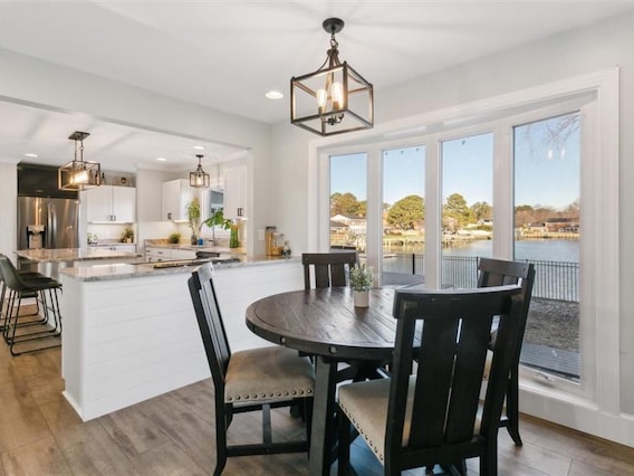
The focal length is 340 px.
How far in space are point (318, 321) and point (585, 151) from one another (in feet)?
6.69

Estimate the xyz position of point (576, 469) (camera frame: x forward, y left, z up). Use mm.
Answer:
(1831, -1393, -1243)

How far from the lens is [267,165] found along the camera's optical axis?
13.5 ft

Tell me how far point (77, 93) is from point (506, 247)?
137 inches

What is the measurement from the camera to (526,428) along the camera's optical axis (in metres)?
2.22

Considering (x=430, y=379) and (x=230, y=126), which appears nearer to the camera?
(x=430, y=379)

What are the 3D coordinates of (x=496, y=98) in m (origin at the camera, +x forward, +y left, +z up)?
(2.47, -1.30, 1.01)

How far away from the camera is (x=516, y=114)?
2513 millimetres

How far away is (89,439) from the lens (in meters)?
2.10

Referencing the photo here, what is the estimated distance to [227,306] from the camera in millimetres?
3221

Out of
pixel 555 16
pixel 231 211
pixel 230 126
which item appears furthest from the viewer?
pixel 231 211

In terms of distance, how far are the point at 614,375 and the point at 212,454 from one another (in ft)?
7.98

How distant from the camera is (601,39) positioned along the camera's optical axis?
2092 millimetres

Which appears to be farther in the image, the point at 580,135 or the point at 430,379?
the point at 580,135

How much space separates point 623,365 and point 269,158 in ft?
11.9

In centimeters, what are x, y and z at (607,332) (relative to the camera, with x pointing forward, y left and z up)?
(208, -178, -58)

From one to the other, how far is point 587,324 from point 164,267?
125 inches

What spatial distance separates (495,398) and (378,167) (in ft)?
8.06

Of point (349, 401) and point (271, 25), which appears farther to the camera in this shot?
point (271, 25)

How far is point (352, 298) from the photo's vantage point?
7.52 ft

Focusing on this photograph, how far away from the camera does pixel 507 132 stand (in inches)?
101

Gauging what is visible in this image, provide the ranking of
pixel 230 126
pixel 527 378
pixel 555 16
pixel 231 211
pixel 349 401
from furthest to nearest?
pixel 231 211 → pixel 230 126 → pixel 527 378 → pixel 555 16 → pixel 349 401

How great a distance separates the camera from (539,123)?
2458mm
